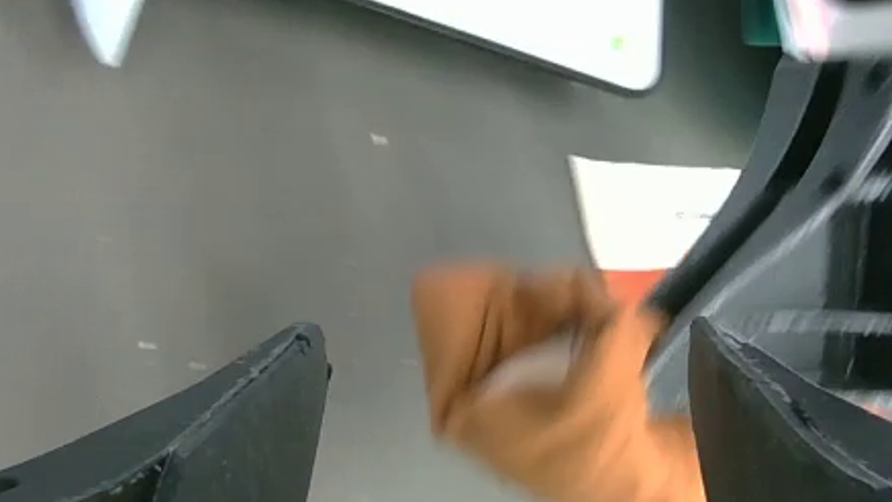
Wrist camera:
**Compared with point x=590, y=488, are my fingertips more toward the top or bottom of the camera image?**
top

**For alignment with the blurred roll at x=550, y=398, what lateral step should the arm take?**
right by 1.1 centimetres

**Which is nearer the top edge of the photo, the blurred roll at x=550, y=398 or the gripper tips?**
the gripper tips

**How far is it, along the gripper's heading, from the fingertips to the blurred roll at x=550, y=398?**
0.6 centimetres

